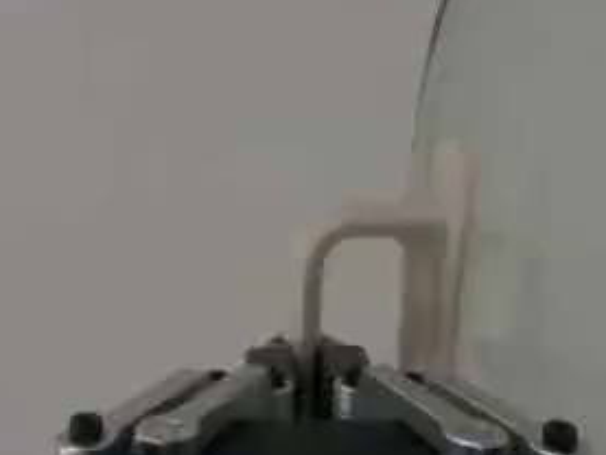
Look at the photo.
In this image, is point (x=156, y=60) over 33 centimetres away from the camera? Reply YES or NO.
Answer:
YES
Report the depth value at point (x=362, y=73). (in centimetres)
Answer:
Close to 55.8 centimetres.
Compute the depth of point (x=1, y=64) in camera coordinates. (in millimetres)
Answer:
Maybe 554 millimetres.
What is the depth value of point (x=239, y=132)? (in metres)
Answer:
Approximately 0.569 metres.
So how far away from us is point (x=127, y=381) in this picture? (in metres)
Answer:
0.622 metres.
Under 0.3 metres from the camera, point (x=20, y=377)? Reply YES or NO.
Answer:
NO
